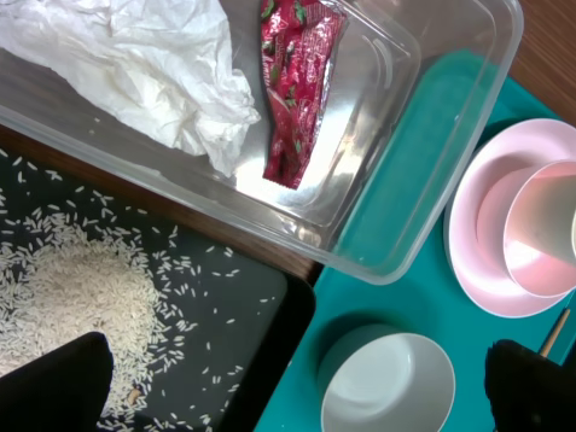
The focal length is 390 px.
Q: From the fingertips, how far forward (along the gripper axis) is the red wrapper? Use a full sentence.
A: For the fingertips to be even with the red wrapper, the arm must advance 21.4 cm.
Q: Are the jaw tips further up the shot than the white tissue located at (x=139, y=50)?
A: No.
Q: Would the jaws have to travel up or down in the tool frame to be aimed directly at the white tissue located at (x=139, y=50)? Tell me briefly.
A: It's up in the gripper's frame.
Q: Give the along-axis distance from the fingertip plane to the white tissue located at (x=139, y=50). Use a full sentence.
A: The forward distance from the fingertips along the gripper's axis to the white tissue located at (x=139, y=50) is 18.1 cm.
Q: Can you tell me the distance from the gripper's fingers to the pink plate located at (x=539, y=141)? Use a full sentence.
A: Measured at the fingertips, my distance to the pink plate is 35.9 cm.
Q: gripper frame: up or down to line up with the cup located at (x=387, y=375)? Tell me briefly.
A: It's down.
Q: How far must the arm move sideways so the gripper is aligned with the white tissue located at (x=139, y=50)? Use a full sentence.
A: The horizontal offset in the image from the tool tip to the white tissue located at (x=139, y=50) is 9.7 cm left.
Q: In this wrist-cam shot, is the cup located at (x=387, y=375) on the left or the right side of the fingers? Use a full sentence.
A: From the hand's current position, the cup located at (x=387, y=375) is to the right.
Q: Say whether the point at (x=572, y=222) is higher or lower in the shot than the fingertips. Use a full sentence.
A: In the shot, the point at (x=572, y=222) appears higher than the fingertips.
